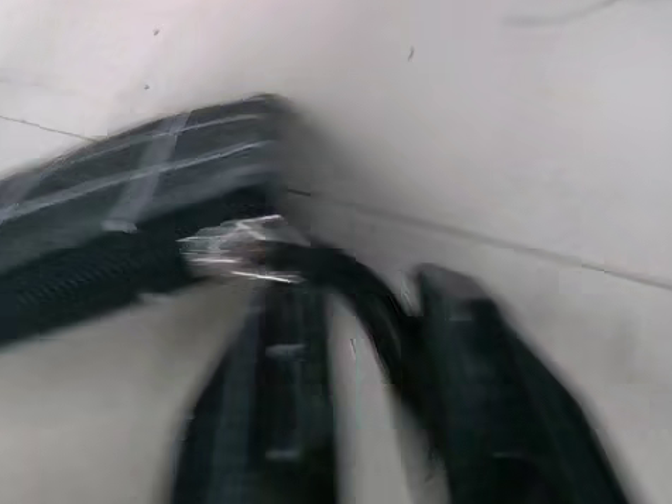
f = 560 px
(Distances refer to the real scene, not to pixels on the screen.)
how far apart the spot at pixel <483, 405> and the spot at pixel <463, 355>
Answer: about 0.7 cm
From this vantage point, how far off is the spot at pixel <188, 451>?
Answer: about 6.2 cm
Tell me the distance from the viewpoint to the spot at pixel <57, 41>.
Answer: about 26.0 cm
Need depth of the spot at pixel <143, 95> from the camera.
Answer: about 23.1 cm
what depth is the spot at pixel <479, 58> at
Answer: about 20.0 cm
What is the Euclidean distance between the spot at pixel <387, 319> and the spot at pixel <143, 95>?
Answer: about 19.0 cm
